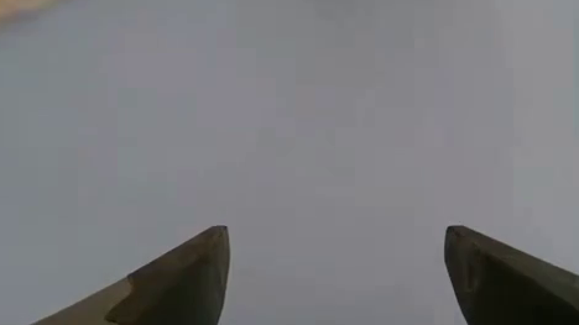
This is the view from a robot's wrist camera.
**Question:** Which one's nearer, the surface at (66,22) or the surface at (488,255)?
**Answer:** That would be the surface at (488,255).

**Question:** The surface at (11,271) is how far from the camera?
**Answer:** Roughly 0.149 meters from the viewpoint.

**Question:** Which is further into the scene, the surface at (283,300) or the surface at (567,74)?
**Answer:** The surface at (567,74) is the farther one.

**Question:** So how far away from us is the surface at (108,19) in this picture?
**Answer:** Estimated at 0.195 meters.

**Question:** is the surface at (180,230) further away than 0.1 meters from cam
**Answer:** Yep

